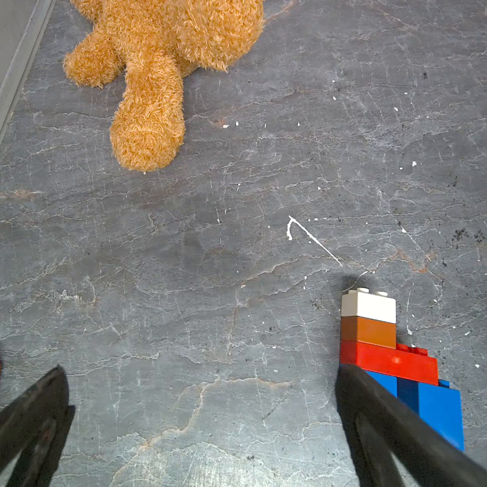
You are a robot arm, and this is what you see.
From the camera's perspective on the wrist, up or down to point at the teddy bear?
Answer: Up
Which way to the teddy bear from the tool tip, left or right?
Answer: Left
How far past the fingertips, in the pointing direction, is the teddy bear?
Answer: 27.2 cm
